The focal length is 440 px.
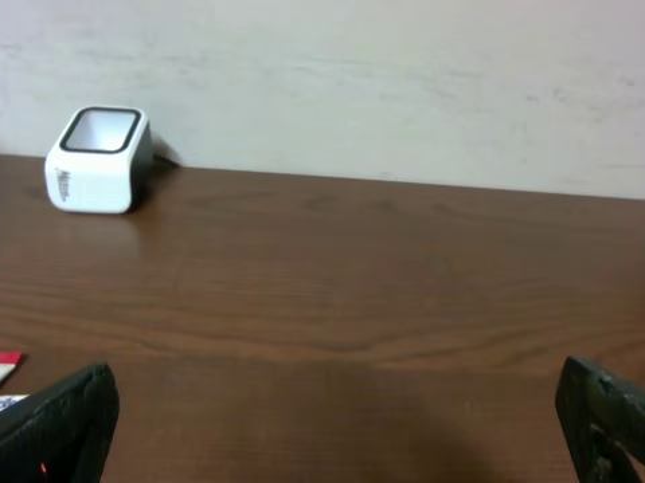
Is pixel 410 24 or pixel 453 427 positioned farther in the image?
pixel 410 24

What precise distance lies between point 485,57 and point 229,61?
0.309m

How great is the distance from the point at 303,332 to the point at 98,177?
280 millimetres

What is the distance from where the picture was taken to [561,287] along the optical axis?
1.339 feet

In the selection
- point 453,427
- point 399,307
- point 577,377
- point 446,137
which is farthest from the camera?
point 446,137

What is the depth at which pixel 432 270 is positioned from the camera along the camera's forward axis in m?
0.422

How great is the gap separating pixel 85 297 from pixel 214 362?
5.29 inches

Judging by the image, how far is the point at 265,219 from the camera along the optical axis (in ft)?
1.604

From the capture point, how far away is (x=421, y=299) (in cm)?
38.1

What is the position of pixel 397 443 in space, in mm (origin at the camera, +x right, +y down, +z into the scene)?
(45, 122, 263)

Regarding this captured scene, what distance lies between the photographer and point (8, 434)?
66 millimetres

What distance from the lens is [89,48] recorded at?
522 millimetres

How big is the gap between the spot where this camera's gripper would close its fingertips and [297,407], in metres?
0.200

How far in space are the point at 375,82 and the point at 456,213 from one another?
0.190 m

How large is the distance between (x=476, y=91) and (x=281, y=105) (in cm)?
24.5

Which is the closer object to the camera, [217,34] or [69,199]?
[69,199]

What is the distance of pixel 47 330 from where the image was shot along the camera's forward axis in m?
0.325

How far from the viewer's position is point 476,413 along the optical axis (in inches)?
11.15

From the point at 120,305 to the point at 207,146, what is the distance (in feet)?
0.951

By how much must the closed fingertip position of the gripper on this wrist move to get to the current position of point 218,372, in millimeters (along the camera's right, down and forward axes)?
(-73, 56, 206)

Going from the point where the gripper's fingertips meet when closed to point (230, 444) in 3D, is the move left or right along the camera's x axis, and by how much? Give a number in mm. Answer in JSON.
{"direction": "left", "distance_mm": 55}

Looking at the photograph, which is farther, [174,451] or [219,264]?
[219,264]

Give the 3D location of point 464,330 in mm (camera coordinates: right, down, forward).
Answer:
(115, 72, 350)

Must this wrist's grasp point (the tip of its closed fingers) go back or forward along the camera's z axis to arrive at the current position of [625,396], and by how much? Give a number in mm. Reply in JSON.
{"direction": "back", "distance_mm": 21}

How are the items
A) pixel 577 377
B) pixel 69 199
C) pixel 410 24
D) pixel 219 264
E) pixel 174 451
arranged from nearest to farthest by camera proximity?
pixel 577 377 < pixel 174 451 < pixel 219 264 < pixel 69 199 < pixel 410 24

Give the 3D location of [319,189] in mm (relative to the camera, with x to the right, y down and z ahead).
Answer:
(-4, -66, 560)

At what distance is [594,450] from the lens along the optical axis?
0.271 ft
